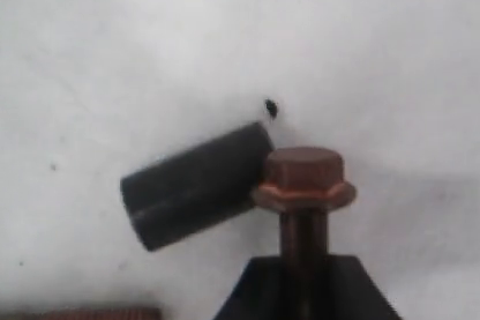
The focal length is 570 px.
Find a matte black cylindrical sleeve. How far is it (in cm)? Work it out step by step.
Location: (196, 188)
Endpoints: (187, 150), (218, 221)
Size in pixels = √((218 - 187)² + (221 - 150)²) = 77 px
Real size ≈ 1.8 cm
Distance from the camera = focal length × real size / size in pixels = 570 × 1.8 / 77 = 13.3 cm
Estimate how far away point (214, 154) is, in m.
0.13
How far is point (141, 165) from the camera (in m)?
0.13
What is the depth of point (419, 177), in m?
0.14
